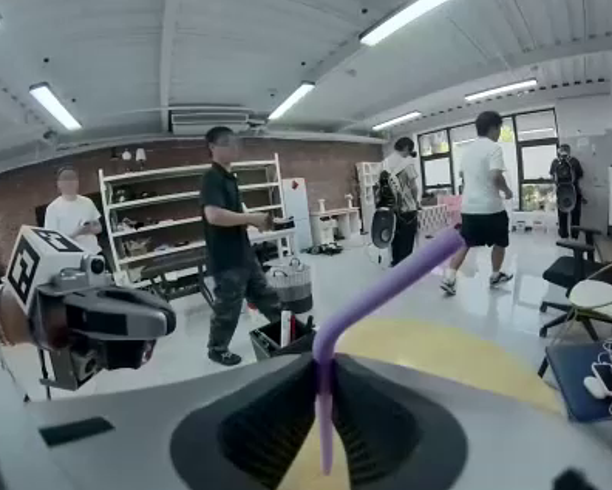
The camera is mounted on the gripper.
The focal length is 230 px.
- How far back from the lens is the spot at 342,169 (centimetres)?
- About 560 cm.
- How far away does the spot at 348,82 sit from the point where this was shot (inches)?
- Close to 130 in.
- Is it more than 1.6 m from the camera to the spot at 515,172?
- Yes.
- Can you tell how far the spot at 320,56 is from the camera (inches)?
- I'd say 102 in.
